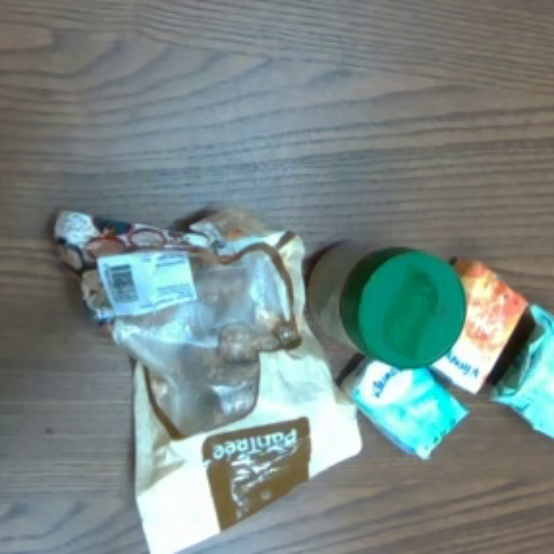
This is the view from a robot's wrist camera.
### how big is the green-lidded jar lengthwise
Reply in plain English.
Roughly 10 centimetres.

### Estimate depth: the green-lidded jar. Reply in plain English.
I'd estimate 34 centimetres.

### Jaw opening for the green-lidded jar? Reply in plain English.
That'd be about 6 centimetres.

